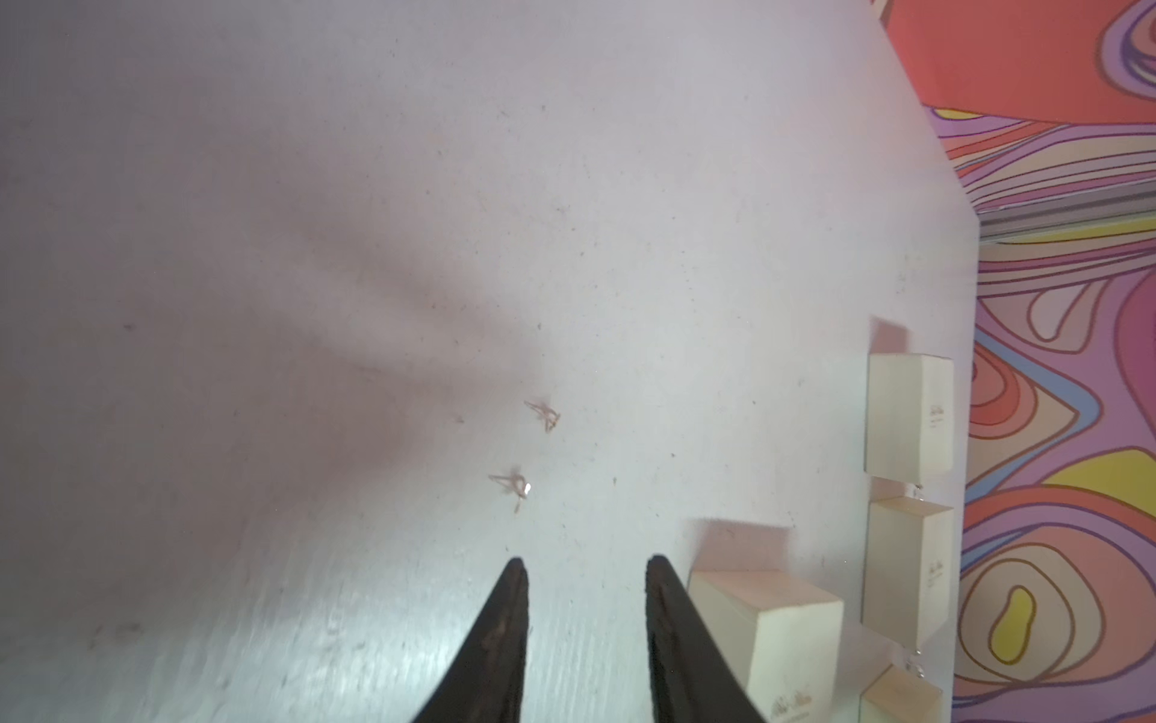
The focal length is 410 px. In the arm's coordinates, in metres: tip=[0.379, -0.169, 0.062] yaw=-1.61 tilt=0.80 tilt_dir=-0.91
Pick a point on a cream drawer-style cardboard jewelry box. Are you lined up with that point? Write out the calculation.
Cream drawer-style cardboard jewelry box: at (909, 380)
Going straight down, the gripper lands at: (491, 522)
Error right in the image ≈ 0.323 m
Error up in the image ≈ 0.034 m
Image right, in the arm's axes = (cos(yaw), sin(yaw)) = (cos(-1.61), sin(-1.61)) = (-0.039, -0.999)
Image up, in the arm's axes = (-sin(yaw), cos(yaw)) = (0.999, -0.039)
Move = error right · image right + error up · image up = 0.323 · (-0.039, -0.999) + 0.034 · (0.999, -0.039) = (0.021, -0.324) m
Target = tip + move = (0.379, -0.169) + (0.021, -0.324) = (0.400, -0.493) m
Length of the move = √(0.021² + (-0.324)²) = 0.325 m
Lined up (within 0.02 m)? 0.325 ≥ 0.02, so no
